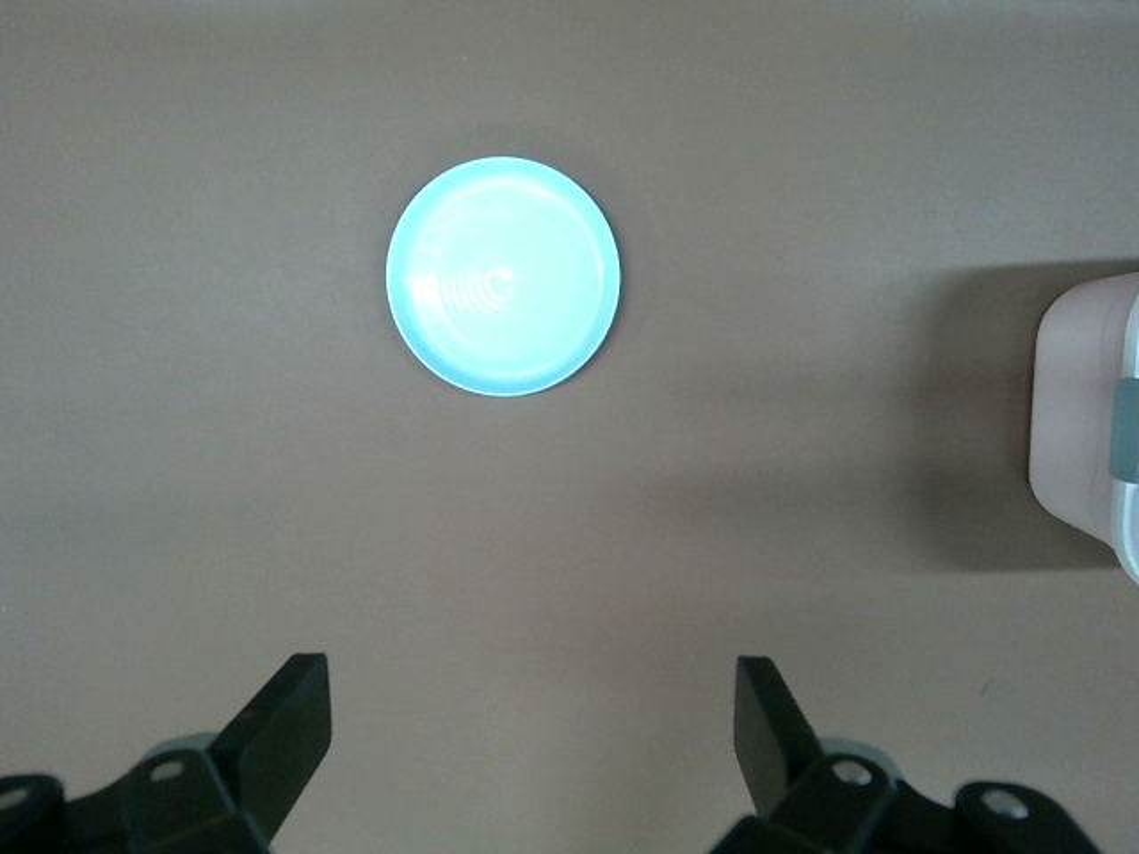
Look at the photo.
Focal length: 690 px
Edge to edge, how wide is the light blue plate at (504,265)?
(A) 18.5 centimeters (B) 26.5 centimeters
A
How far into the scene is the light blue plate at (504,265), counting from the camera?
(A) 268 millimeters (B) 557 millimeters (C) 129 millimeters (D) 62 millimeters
B
